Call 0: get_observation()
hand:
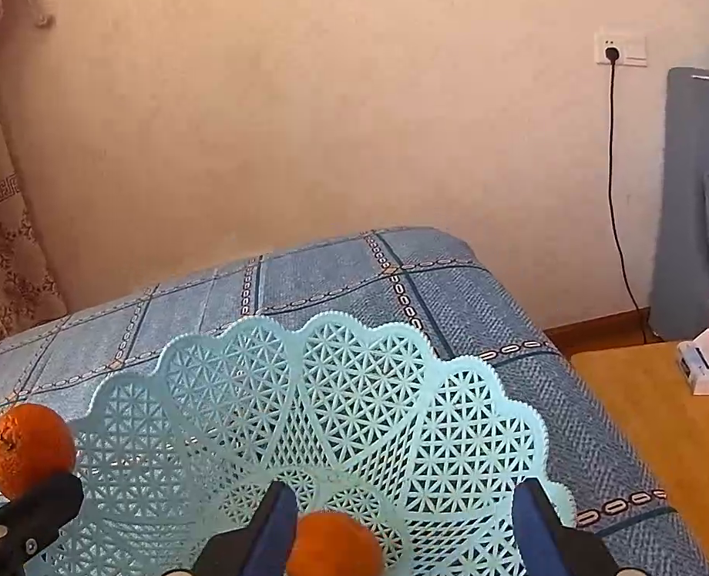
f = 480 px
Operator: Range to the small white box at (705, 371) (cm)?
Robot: 75.1 cm
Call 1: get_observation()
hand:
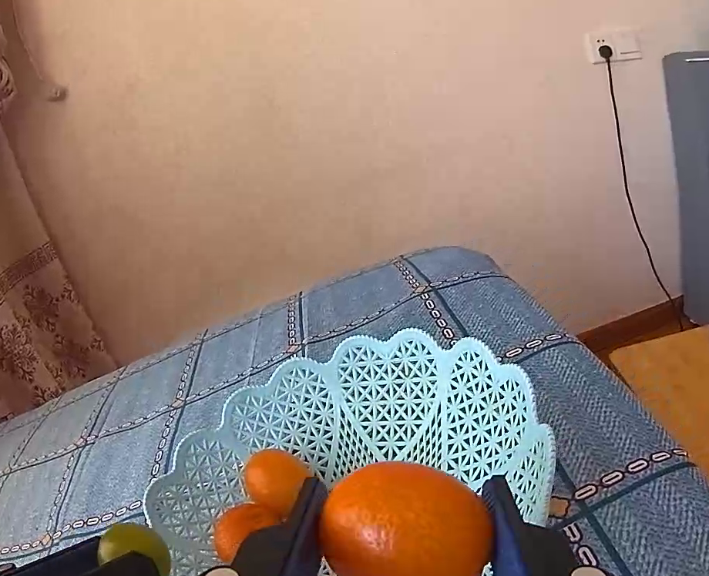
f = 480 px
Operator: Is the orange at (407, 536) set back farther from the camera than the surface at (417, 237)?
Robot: No
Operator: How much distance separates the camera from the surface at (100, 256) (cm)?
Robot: 113.0 cm
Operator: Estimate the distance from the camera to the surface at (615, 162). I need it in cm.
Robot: 115.5 cm
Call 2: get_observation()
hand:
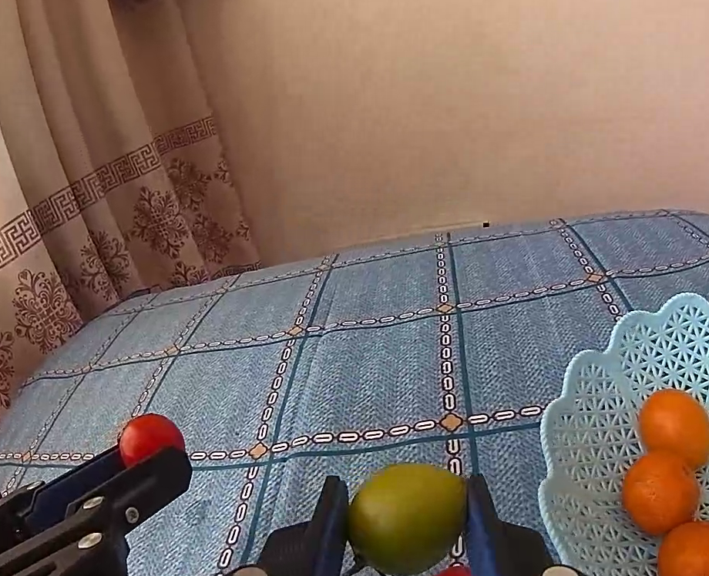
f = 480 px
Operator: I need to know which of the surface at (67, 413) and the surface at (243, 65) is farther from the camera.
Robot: The surface at (243, 65)
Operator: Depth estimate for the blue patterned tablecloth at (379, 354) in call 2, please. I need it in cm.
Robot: 34.6 cm
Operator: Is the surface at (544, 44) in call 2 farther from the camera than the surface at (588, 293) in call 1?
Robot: No
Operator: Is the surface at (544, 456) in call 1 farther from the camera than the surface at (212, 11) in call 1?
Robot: No
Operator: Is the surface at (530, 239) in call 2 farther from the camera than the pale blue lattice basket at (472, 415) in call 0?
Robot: Yes
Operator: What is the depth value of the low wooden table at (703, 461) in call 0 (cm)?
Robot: 62.2 cm
